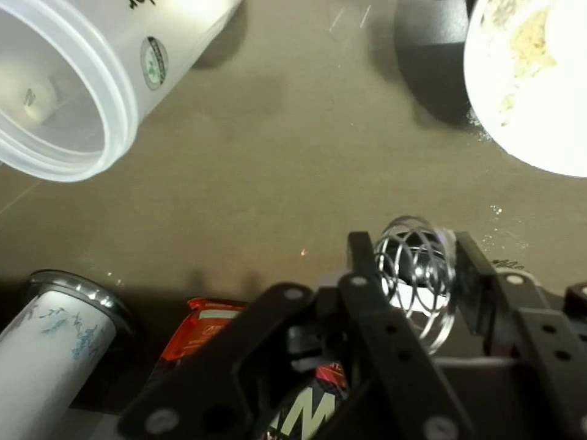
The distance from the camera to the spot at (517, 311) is 10.1 cm.
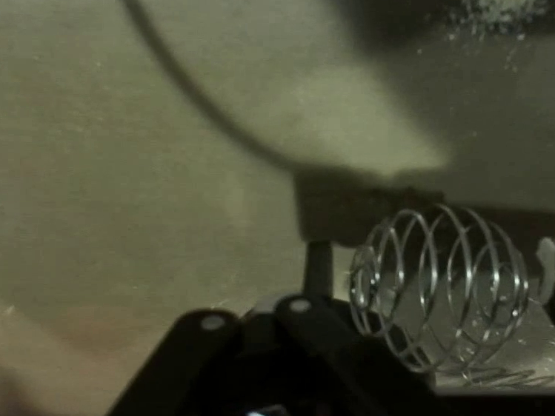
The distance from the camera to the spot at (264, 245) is 21.5 cm.
